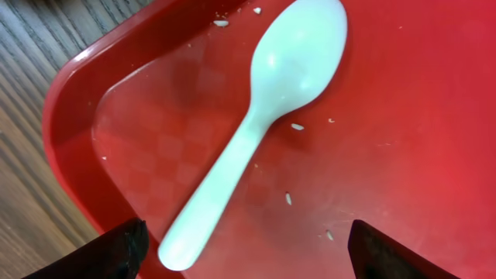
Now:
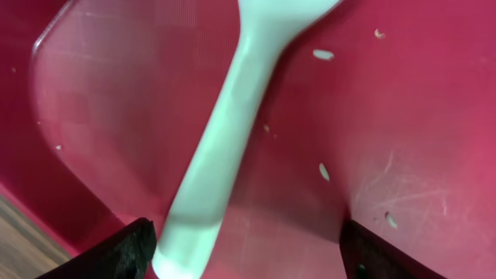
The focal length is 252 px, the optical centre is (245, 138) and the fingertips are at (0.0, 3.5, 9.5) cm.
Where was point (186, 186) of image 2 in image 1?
[195, 198]
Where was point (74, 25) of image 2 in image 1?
[137, 82]
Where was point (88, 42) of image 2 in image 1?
[144, 93]
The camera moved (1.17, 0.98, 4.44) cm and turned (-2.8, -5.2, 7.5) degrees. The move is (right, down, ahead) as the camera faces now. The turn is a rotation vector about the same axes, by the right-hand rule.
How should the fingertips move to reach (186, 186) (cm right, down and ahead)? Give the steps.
In image 1: (195, 198)
Lens distortion: small
Corrected for the turn = (195, 198) rotated by (2.8, 5.2, -7.5) degrees = (226, 189)
Disparity in x = 226 - 186 = 40 px
Pixels from centre = 226 - 245 = -19 px
Depth = (focal length * move right - pixels from centre * move ahead) / disparity = (252 * 1.17 - (-19) * 4.44) / 40 = (294.84 - (-84.36)) / 40 = 379.2 / 40 = 9.5 cm
Right of the camera = (x - centre x) * depth / focal length = (186 - 245) * 9.5 / 252 = -2.2 cm
Down from the camera = (y - centre y) * depth / focal length = (186 - 138) * 9.5 / 252 = 1.8 cm
Offset = (right, down, depth) - fingertips = (-2.2, 1.8, 9.5) - (0.0, 3.5, 9.5) = (-2.2, -1.7, 0.0) cm
Between the fingers? maybe
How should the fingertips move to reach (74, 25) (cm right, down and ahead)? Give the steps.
In image 1: (137, 82)
Lens distortion: small
Corrected for the turn = (137, 82) rotated by (2.8, 5.2, -7.5) degrees = (155, 84)
Disparity in x = 155 - 74 = 81 px
Pixels from centre = 155 - 245 = -90 px
Depth = (focal length * move right - pixels from centre * move ahead) / disparity = (252 * 1.17 - (-90) * 4.44) / 81 = (294.84 - (-399.6)) / 81 = 694.44 / 81 = 8.6 cm
Right of the camera = (x - centre x) * depth / focal length = (74 - 245) * 8.6 / 252 = -5.8 cm
Down from the camera = (y - centre y) * depth / focal length = (25 - 138) * 8.6 / 252 = -3.9 cm
Offset = (right, down, depth) - fingertips = (-5.8, -3.9, 8.6) - (0.0, 3.5, 9.5) = (-5.8, -7.4, -0.9) cm
Between the fingers? no
